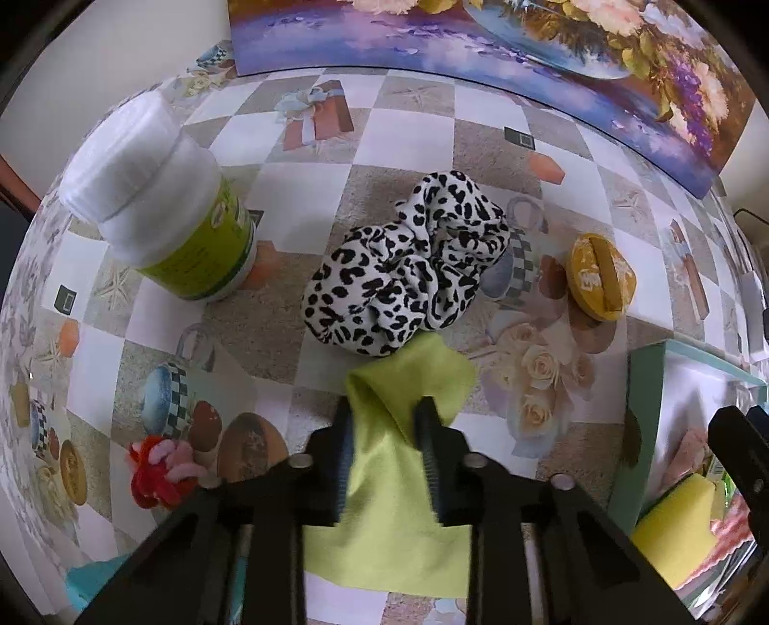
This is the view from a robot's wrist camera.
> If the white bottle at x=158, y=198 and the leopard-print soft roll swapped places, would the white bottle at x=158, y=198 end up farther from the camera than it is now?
Yes.
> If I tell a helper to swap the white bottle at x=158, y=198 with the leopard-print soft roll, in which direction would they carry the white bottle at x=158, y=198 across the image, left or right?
Right.
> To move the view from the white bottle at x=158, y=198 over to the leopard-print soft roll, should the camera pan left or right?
Right.
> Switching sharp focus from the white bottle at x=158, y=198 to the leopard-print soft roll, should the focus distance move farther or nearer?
Farther.
